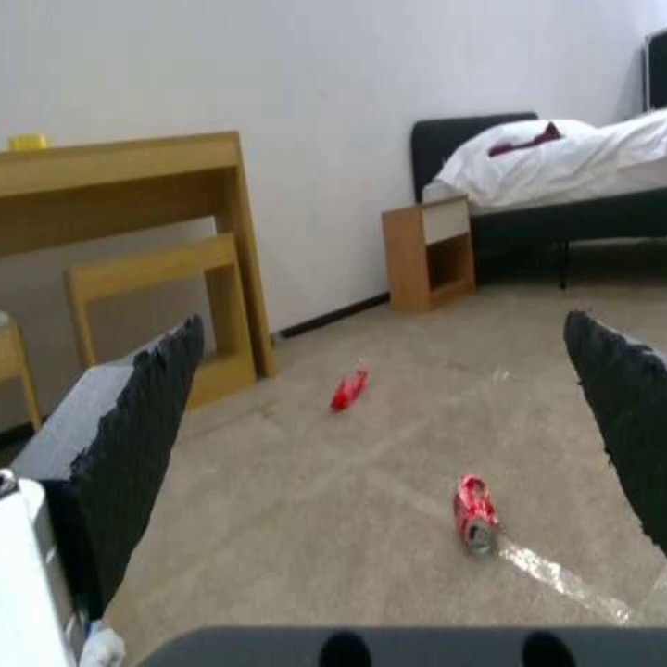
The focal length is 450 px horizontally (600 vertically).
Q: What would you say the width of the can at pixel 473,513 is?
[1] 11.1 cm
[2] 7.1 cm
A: [2] 7.1 cm
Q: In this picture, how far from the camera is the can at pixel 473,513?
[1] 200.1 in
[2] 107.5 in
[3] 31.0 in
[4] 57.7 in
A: [3] 31.0 in
